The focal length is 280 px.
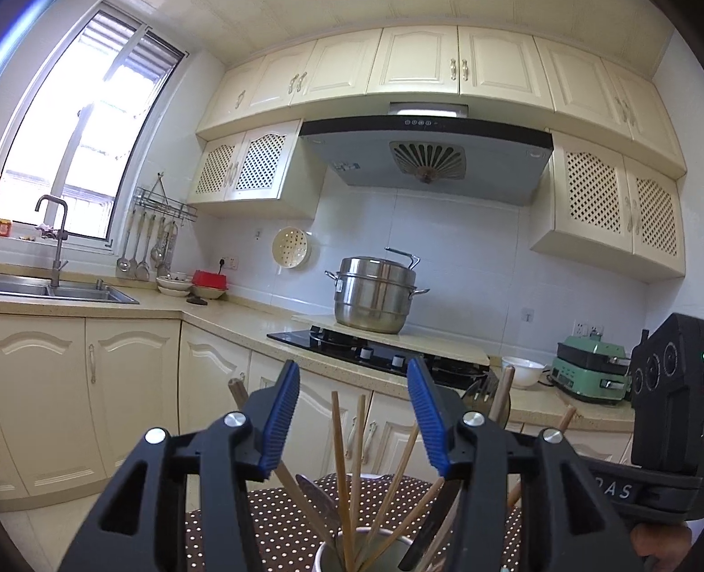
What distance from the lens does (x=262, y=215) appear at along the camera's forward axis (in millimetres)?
1459

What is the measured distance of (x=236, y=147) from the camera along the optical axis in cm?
129.6

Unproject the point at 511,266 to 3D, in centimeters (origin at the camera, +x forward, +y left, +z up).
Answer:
(105.4, -68.6, 8.7)

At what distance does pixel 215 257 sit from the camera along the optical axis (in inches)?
64.38

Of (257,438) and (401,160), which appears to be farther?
(401,160)

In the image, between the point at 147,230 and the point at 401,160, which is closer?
the point at 401,160

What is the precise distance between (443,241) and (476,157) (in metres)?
0.43

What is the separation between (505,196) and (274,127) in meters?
1.15

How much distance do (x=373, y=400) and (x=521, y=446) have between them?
646mm

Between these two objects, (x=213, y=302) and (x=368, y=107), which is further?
(x=213, y=302)

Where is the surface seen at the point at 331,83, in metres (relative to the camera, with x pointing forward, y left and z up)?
(0.981, 0.087, 0.894)

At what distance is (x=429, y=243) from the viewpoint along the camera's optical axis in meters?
1.20

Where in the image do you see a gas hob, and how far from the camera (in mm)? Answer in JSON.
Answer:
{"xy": [376, 350], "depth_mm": 833}

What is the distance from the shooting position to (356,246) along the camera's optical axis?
1.33m

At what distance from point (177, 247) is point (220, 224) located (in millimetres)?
360

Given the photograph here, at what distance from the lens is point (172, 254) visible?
135.7cm

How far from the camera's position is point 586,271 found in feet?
2.99

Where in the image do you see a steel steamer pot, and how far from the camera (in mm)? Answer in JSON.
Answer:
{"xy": [375, 293], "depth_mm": 905}

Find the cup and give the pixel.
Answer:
(363, 555)

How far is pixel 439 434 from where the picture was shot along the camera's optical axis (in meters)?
0.07

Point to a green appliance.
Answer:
(592, 368)
